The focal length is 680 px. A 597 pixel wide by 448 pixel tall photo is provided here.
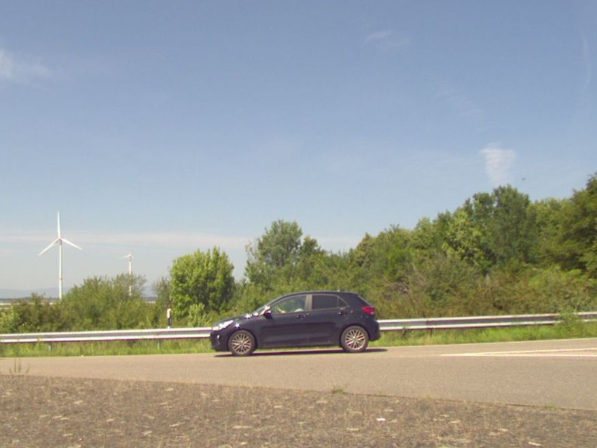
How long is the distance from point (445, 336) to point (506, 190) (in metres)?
60.9

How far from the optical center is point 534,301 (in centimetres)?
2209

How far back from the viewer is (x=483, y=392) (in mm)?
8300

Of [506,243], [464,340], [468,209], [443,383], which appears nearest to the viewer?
[443,383]

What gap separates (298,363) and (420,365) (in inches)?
101

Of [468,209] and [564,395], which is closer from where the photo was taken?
[564,395]

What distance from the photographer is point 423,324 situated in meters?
19.2

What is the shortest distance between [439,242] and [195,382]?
72.5 meters

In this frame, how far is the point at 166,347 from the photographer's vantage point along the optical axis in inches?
773

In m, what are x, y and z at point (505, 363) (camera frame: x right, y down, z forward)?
(3.39, 2.26, 11.56)

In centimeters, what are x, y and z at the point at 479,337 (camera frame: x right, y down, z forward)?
(490, 304, 1907)

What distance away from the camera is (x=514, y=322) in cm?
1955

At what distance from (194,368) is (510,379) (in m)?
5.61

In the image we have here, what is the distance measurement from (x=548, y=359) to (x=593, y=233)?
28937 mm

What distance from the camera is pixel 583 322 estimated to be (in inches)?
771

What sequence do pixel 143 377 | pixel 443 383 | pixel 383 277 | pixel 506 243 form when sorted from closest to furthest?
1. pixel 443 383
2. pixel 143 377
3. pixel 506 243
4. pixel 383 277

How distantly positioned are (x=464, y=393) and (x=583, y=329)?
12512 millimetres

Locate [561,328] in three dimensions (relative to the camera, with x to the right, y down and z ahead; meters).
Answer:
(7.13, 2.83, 19.40)

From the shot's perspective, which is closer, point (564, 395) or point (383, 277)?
point (564, 395)

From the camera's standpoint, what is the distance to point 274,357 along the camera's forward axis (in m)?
14.6

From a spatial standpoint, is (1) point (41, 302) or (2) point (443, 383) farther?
(1) point (41, 302)

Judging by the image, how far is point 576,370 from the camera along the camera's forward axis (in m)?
10.3

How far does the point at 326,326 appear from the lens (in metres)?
15.4
